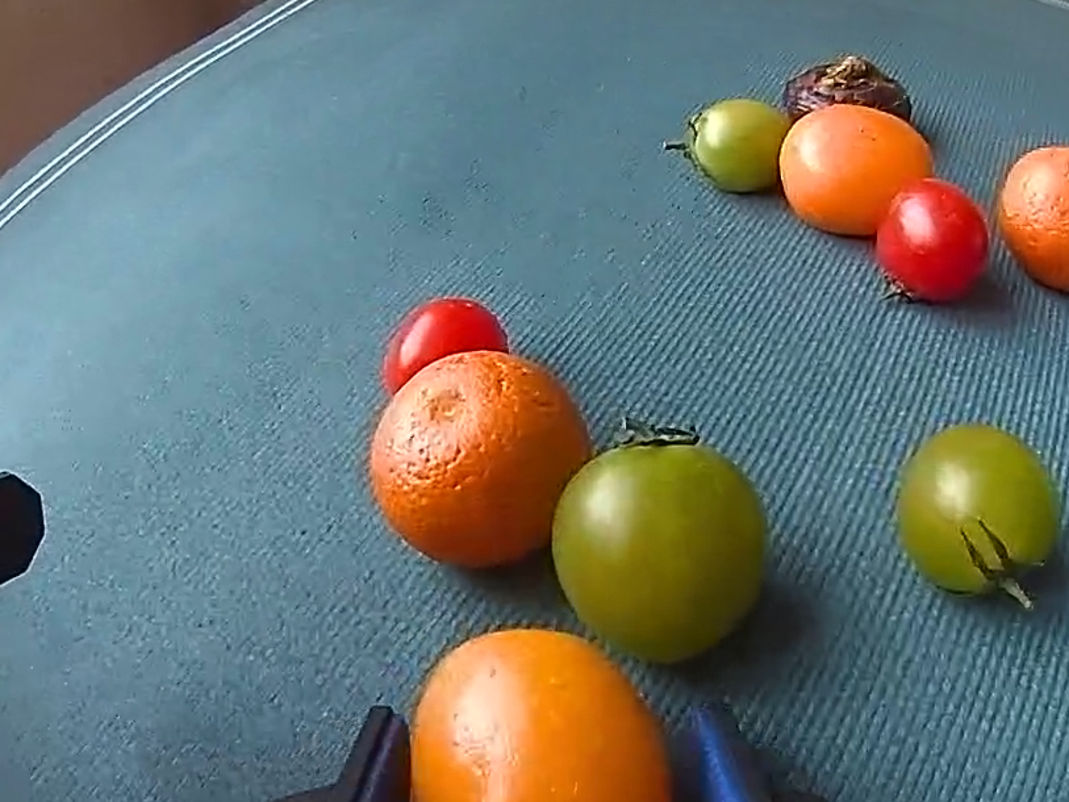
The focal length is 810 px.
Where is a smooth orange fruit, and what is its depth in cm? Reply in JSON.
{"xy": [538, 752], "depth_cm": 9.8}
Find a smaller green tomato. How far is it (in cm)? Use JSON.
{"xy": [735, 141], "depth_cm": 20.2}
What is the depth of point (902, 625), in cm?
13.2
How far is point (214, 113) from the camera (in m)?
0.309
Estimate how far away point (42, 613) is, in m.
0.160
